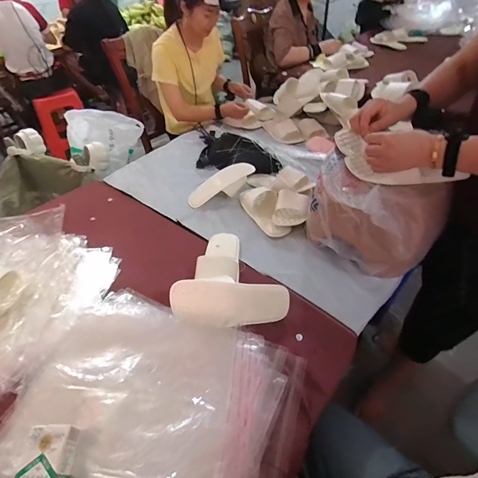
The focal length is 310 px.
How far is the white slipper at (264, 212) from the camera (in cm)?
92.4
